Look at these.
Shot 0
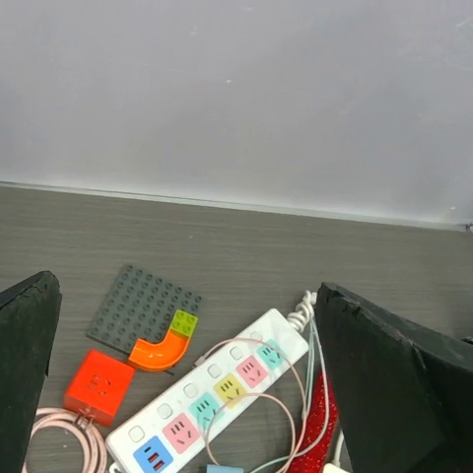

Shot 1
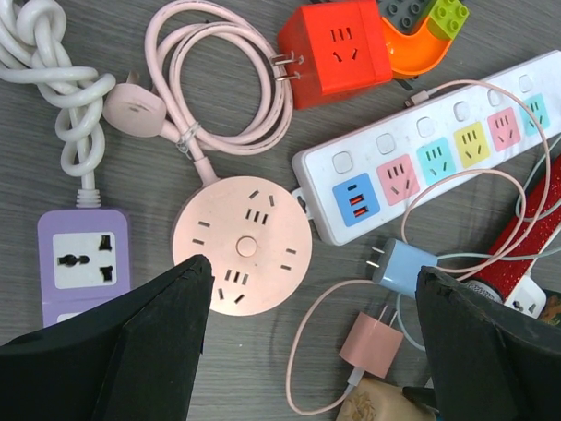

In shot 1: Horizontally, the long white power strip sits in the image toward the right.
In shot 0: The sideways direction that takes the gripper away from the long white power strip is right.
